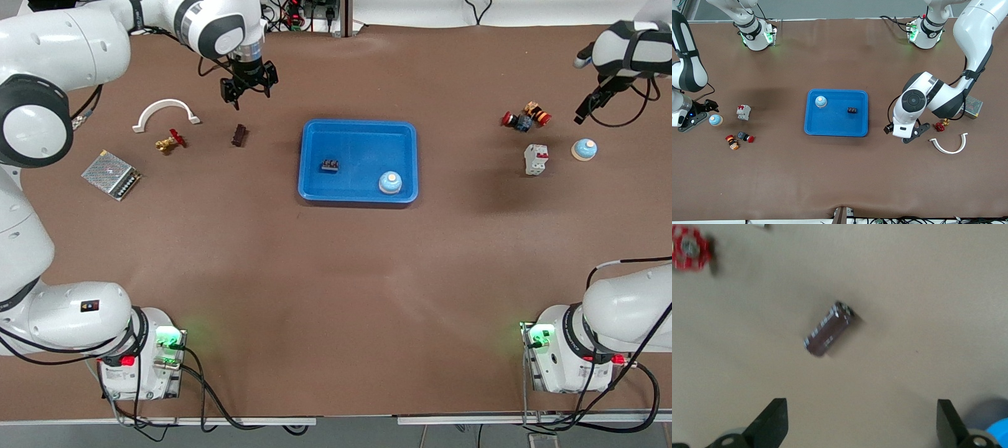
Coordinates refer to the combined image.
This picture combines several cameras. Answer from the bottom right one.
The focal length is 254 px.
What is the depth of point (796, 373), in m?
0.315
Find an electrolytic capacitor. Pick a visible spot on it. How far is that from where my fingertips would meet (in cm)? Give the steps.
Where the fingertips would meet: at (862, 412), depth ≈ 16.4 cm
Electrolytic capacitor: at (829, 329), depth ≈ 26.8 cm
Forward = object depth - fingertip depth = 26.8 - 16.4 = 10.4 cm
Right of the fingertips ≈ -4.1 cm
Down from the fingertips ≈ -5.0 cm
Distance = √(forward² + right² + down²) = √(10.4² + (-4.1)² + (-5.0)²) = 12.2 cm
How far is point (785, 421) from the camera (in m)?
0.150
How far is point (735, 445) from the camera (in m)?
0.103
